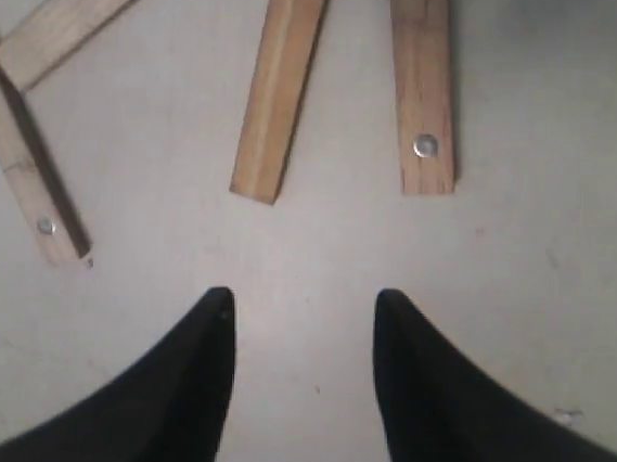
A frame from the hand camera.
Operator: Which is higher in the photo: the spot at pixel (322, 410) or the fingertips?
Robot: The fingertips.
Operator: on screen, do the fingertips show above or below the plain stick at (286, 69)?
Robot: Below.
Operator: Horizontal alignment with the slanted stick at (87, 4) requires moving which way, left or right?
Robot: Left.
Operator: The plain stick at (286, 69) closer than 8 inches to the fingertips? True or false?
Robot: True.
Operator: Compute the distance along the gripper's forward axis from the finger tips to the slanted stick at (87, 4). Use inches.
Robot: Around 4.0 inches.
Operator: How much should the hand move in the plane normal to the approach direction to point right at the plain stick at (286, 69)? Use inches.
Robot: 0.3 inches left; 1.7 inches up.
